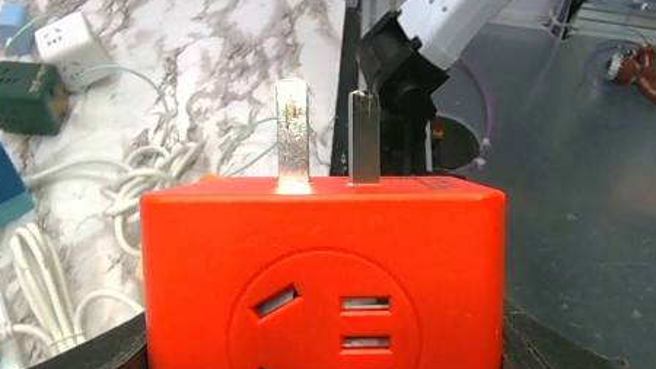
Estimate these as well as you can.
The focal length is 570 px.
Operator: In a mirror-image copy of this picture, where would the green cube at 24,94 be relative to the red-orange cube socket: right or left?
Robot: right
Operator: Counting the green cube at 24,94 and the red-orange cube socket, how many lie further left in the image than the red-orange cube socket: one or none?
Robot: one
Operator: Would a small pan to the left move the plug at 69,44 closer to the edge of the picture?
Robot: no
Operator: Suppose the picture is rotated 270 degrees counterclockwise. Is the plug then in the bottom or top half?
Robot: top
